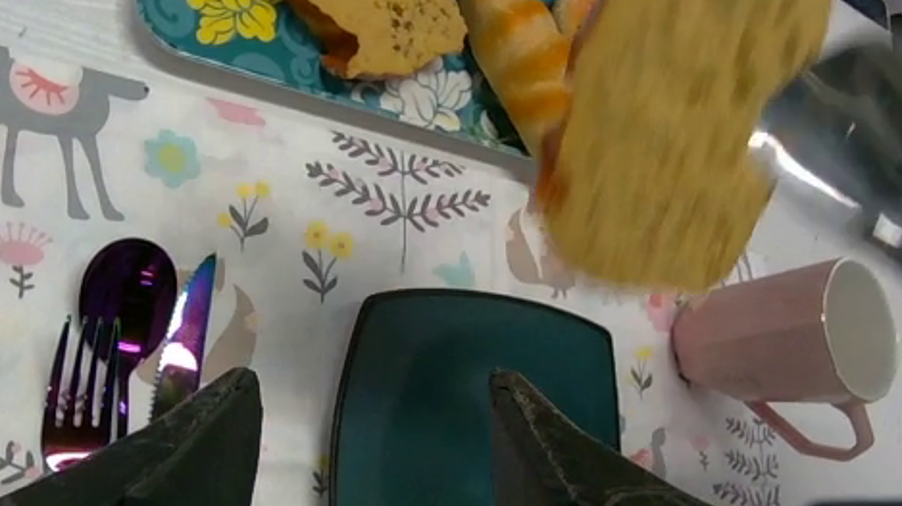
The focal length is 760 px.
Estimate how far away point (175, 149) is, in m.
0.343
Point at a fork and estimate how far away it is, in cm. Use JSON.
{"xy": [74, 433], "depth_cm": 30.2}
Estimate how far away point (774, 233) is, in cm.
59.3
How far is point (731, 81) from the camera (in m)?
0.204
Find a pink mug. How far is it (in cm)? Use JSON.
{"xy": [804, 333], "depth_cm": 41.8}
